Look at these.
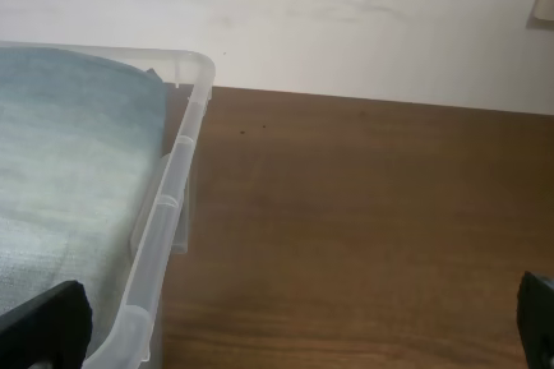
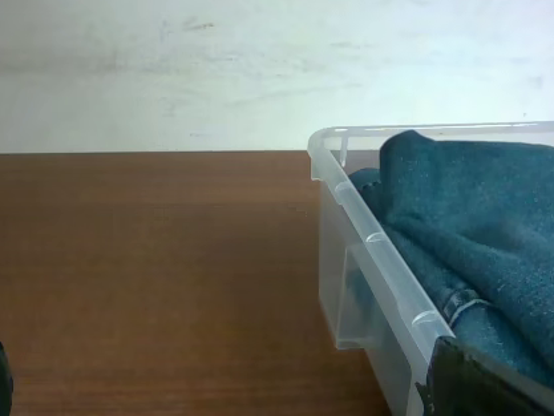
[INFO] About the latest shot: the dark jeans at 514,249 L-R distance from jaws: 13.2cm right.
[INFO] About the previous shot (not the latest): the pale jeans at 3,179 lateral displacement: 13.9cm left.
